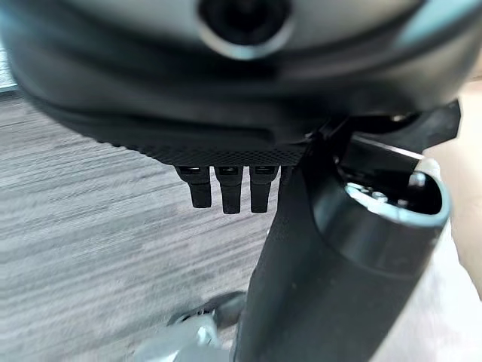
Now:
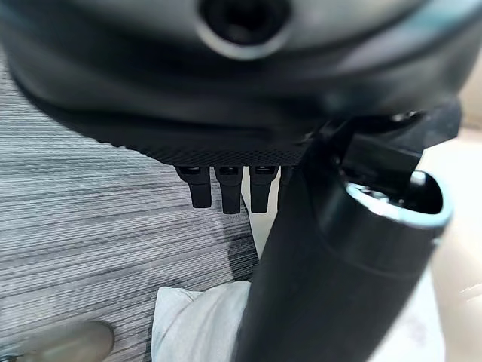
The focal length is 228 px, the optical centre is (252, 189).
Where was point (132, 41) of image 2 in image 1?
on the gripper
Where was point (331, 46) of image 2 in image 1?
on the gripper
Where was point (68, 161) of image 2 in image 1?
hidden
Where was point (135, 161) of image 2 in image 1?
hidden
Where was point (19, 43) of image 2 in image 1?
on the gripper
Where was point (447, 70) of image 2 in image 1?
on the gripper
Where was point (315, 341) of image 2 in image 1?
on the gripper
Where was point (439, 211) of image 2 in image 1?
on the gripper
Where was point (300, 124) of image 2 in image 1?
on the gripper
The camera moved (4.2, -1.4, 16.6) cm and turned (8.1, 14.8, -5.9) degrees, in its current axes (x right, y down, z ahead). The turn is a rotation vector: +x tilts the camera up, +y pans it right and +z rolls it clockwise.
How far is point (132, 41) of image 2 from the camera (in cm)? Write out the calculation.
In image 1: it moves with the camera, so can't triangulate
Estimated depth ~ 4.1 cm
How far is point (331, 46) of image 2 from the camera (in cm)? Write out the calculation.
In image 1: it moves with the camera, so can't triangulate
Estimated depth ~ 4.2 cm
